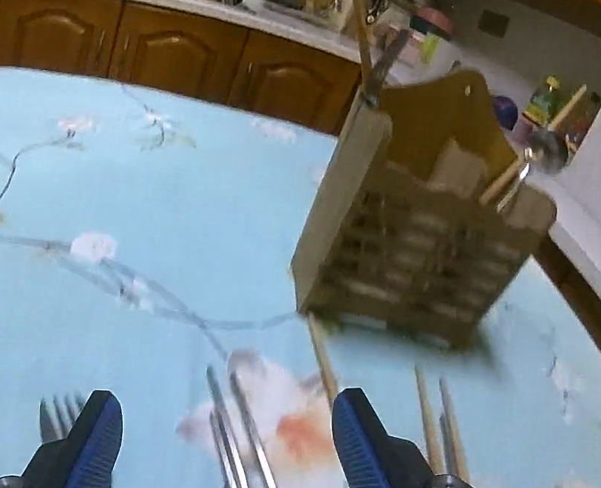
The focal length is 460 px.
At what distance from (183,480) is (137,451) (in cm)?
2.5

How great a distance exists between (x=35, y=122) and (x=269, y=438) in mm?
353

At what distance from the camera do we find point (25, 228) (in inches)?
10.09

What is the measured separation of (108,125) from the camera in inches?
16.22

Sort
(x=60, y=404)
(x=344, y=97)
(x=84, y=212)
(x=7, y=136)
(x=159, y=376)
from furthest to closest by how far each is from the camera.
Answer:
(x=344, y=97) → (x=7, y=136) → (x=84, y=212) → (x=159, y=376) → (x=60, y=404)

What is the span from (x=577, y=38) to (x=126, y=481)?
1.616 meters

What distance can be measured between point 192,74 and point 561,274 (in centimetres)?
104.7

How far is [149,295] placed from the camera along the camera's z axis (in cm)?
25.6

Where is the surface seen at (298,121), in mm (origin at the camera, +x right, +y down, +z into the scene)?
(0, -378, 1374)

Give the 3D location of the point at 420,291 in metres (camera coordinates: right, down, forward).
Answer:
(0.082, 0.031, 0.304)

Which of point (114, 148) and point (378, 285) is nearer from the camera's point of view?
point (378, 285)

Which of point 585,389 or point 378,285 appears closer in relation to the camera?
point 378,285

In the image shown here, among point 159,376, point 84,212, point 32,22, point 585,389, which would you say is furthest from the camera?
point 32,22

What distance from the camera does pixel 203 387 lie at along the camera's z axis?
0.726 ft

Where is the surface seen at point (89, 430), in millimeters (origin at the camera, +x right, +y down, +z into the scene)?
(-46, 41, 87)

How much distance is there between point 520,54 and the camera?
1.409 meters

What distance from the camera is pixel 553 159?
29.6 cm

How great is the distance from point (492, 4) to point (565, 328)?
1585 millimetres

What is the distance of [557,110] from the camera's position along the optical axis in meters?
1.195

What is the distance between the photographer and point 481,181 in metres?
0.261

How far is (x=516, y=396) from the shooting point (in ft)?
1.063

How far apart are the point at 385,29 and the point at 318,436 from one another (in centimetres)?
176.1
